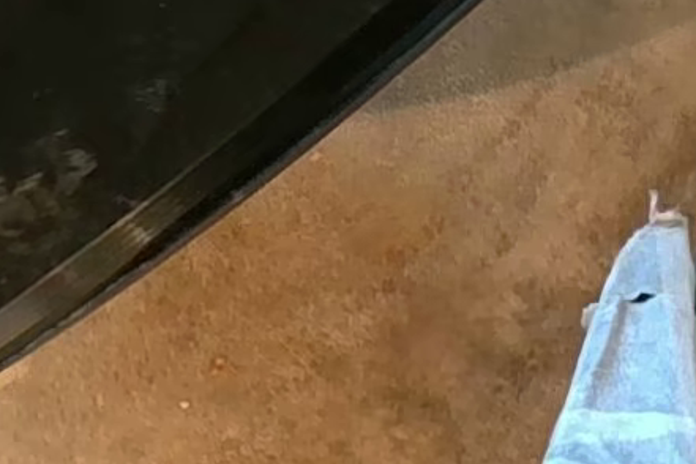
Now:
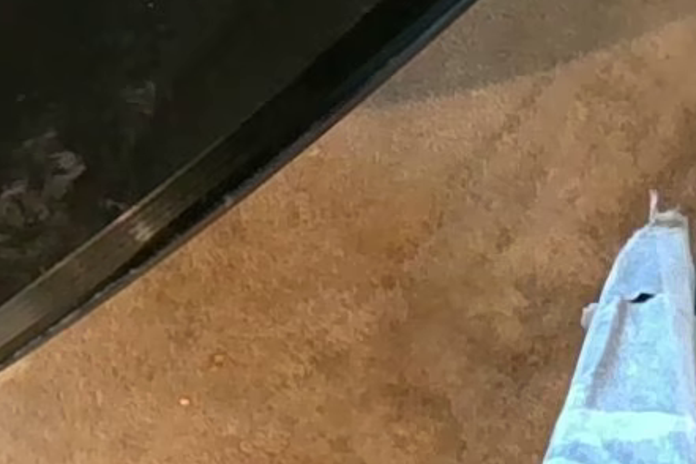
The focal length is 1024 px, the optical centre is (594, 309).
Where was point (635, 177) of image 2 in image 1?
[634, 182]
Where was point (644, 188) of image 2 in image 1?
[644, 192]
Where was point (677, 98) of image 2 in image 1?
[677, 104]
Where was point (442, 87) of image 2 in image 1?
[443, 92]
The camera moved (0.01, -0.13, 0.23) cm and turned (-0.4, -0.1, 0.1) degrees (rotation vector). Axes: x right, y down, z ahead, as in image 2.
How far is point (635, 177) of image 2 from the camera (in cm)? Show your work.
Match in image 1: (634, 182)
Lens distortion: small
With the camera's turn undone = (634, 182) rotated by (0.4, 0.1, -0.1) degrees = (636, 175)
Shift in y = 175 - 177 = -2 px, too small to triangulate
Depth ≈ 55.3 cm
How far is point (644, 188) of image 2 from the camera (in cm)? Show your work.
Match in image 1: (644, 192)
Lens distortion: small
With the camera's turn undone = (644, 192) rotated by (0.4, 0.1, -0.1) degrees = (646, 185)
Shift in y = 185 - 188 = -3 px, too small to triangulate
Depth ≈ 55.4 cm
